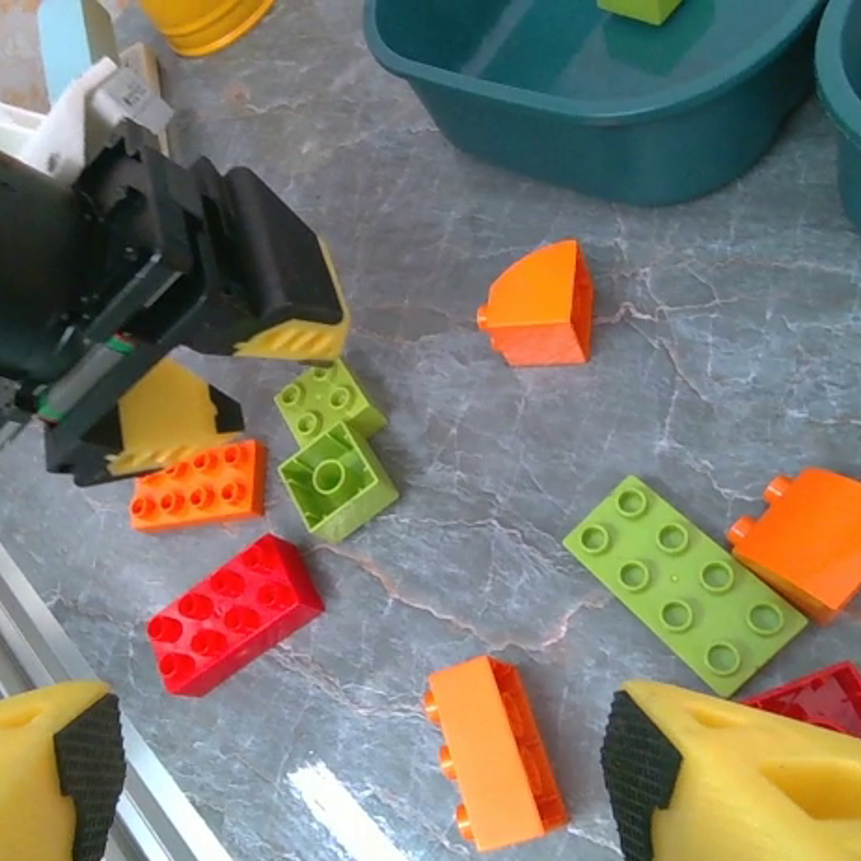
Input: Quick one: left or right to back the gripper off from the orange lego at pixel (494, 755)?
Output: left
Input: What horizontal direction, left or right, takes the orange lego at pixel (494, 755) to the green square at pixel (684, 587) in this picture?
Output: right
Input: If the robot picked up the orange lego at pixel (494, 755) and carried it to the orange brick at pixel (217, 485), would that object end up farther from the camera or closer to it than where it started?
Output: farther
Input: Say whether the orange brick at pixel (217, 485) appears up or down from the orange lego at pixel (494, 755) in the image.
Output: up
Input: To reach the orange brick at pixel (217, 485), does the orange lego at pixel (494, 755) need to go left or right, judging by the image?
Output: left
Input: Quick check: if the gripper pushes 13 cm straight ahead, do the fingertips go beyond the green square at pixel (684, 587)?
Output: yes
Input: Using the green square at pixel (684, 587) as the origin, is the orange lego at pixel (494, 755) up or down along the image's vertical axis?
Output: down
